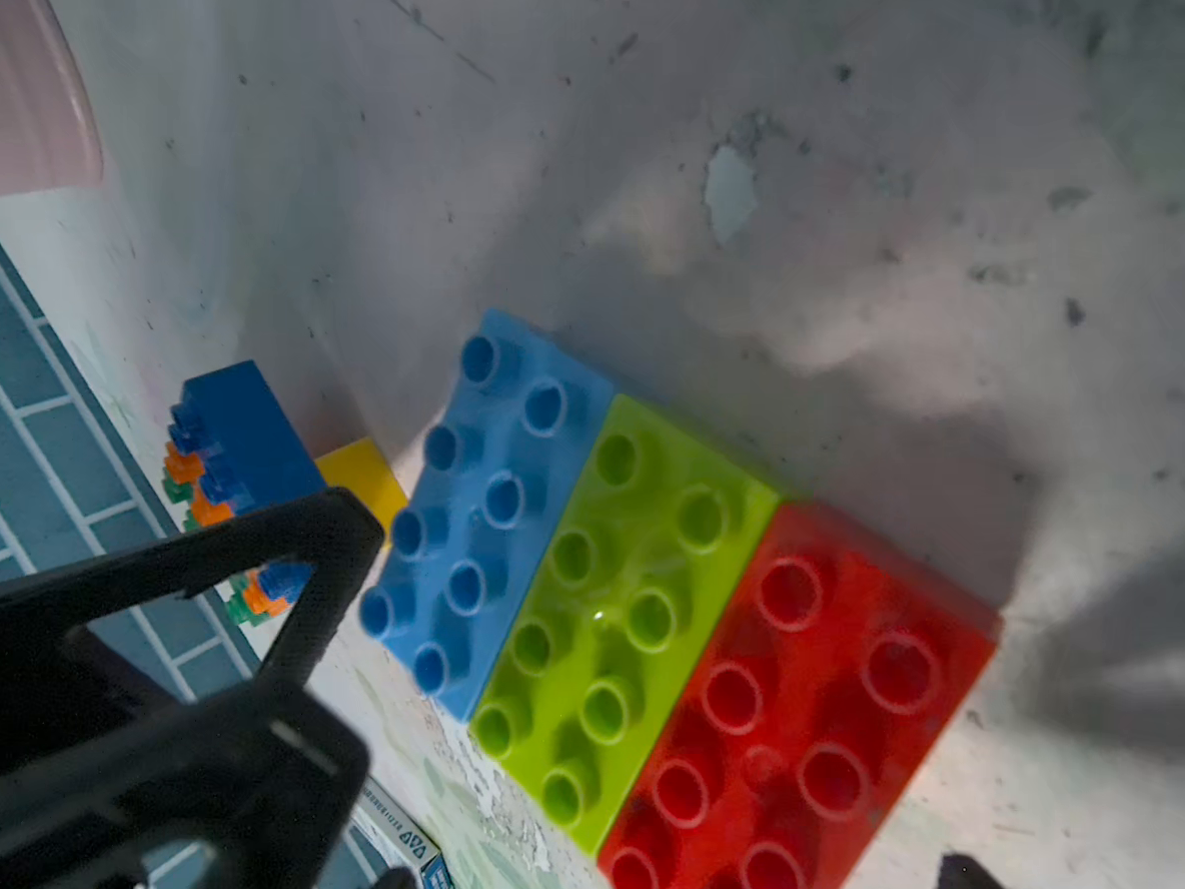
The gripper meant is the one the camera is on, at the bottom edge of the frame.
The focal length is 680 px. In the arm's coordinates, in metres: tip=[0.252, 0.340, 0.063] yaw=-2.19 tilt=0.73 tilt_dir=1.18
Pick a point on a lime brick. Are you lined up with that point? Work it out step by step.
Lime brick: at (664, 525)
Where the gripper would land, going straight down: (714, 829)
Error right in the picture: about -0.024 m
Error up in the picture: about 0.032 m
Picture right, in the arm's axes = (cos(yaw), sin(yaw)) = (cos(-2.19), sin(-2.19)) = (-0.580, -0.814)
Picture up, in the arm's axes = (-sin(yaw), cos(yaw)) = (0.814, -0.580)
Move = error right * picture right + error up * picture up = -0.024 * (-0.580, -0.814) + 0.032 * (0.814, -0.580) = (0.040, 0.001) m
Goal = tip + move = (0.252, 0.340) + (0.040, 0.001) = (0.292, 0.341) m
Distance to move = sqrt(0.040^2 + 0.001^2) = 0.040 m
Lined up (within 0.02 m)? 0.040 >= 0.02, so no
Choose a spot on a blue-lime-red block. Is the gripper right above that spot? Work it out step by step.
Blue-lime-red block: at (509, 441)
Where the gripper would land, going straight down: (714, 829)
Error right in the picture: about -0.060 m
Error up in the picture: about 0.034 m
Picture right, in the arm's axes = (cos(yaw), sin(yaw)) = (cos(-2.19), sin(-2.19)) = (-0.580, -0.814)
Picture up, in the arm's axes = (-sin(yaw), cos(yaw)) = (0.814, -0.580)
Move = error right * picture right + error up * picture up = -0.060 * (-0.580, -0.814) + 0.034 * (0.814, -0.580) = (0.062, 0.029) m
Goal = tip + move = (0.252, 0.340) + (0.062, 0.029) = (0.314, 0.369) m
Distance to move = sqrt(0.062^2 + 0.029^2) = 0.068 m
Lined up (within 0.02 m)? 0.068 >= 0.02, so no
